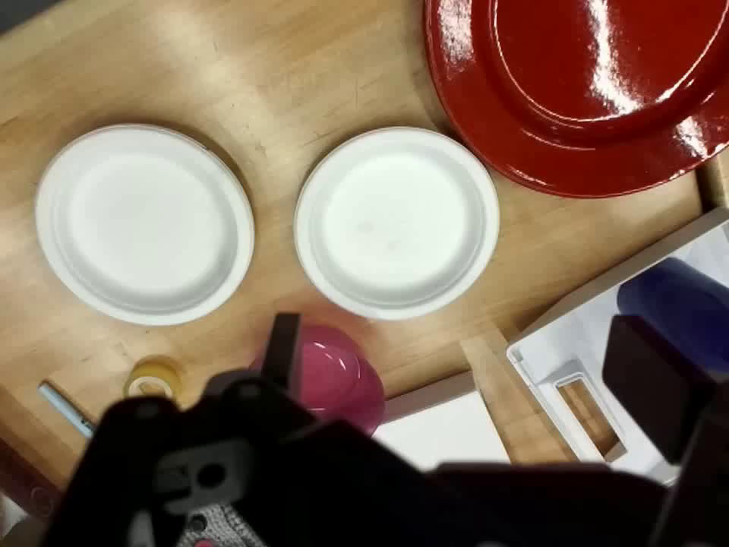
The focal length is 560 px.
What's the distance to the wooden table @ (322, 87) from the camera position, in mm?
379 millimeters from the camera.
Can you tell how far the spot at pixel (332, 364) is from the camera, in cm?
The depth is 42.8 centimeters.
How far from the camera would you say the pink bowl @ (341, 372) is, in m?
The camera is 0.432 meters from the pink bowl @ (341, 372).
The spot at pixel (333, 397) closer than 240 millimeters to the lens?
No.
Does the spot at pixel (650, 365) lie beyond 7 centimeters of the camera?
Yes.
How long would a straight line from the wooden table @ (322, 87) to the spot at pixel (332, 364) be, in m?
The distance is about 0.203 meters.
